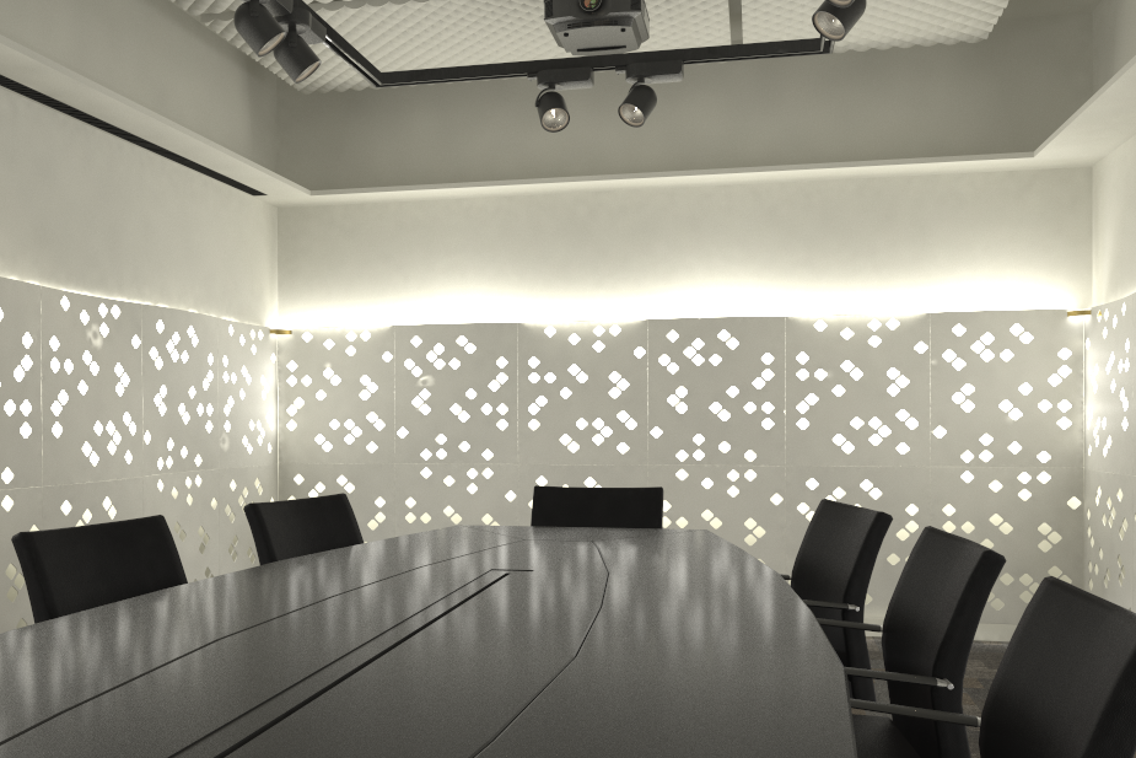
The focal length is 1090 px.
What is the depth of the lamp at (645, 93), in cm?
337.7
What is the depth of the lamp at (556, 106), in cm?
343.1
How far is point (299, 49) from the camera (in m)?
2.879
